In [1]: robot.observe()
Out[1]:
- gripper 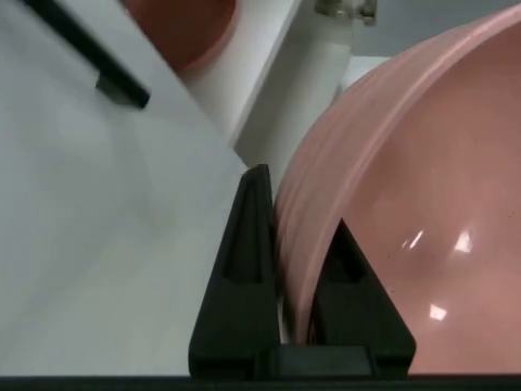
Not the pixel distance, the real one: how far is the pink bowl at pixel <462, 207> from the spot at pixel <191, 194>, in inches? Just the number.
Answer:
6.3
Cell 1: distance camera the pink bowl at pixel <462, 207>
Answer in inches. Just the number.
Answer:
6.5
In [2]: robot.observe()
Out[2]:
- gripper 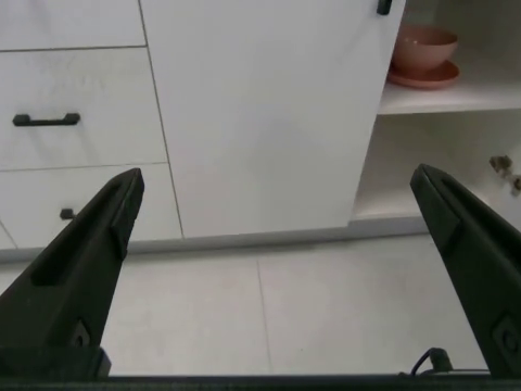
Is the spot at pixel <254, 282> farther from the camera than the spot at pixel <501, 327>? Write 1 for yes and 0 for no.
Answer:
1
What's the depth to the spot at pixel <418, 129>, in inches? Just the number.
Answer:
42.2
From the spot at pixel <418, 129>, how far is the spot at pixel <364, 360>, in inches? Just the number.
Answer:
27.3
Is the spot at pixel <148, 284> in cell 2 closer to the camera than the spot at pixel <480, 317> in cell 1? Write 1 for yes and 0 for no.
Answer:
0
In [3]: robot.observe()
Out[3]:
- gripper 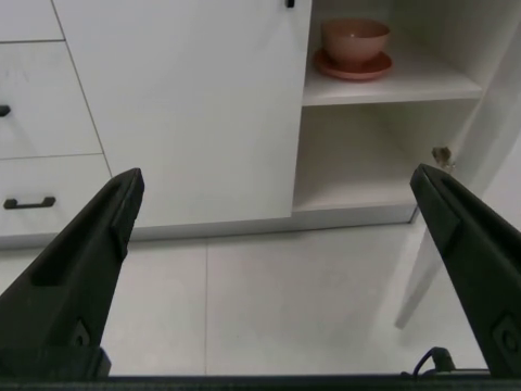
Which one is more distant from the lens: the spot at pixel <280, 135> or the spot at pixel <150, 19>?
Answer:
spot at pixel <280, 135>
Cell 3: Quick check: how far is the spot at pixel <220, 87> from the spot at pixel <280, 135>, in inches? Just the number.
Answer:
5.8
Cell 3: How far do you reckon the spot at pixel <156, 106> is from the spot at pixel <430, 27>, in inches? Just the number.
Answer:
26.7
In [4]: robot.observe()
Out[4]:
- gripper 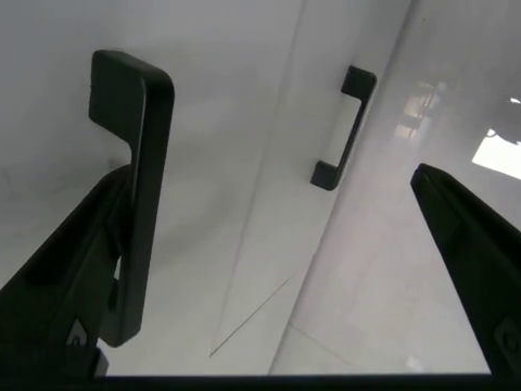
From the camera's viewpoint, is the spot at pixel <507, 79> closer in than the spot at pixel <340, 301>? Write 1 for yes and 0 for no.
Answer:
1
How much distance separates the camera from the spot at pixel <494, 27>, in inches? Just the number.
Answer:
14.9
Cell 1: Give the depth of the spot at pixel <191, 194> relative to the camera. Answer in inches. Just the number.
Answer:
9.5
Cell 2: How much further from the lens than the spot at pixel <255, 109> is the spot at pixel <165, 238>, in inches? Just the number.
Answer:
7.0
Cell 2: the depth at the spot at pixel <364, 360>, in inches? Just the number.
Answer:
27.9
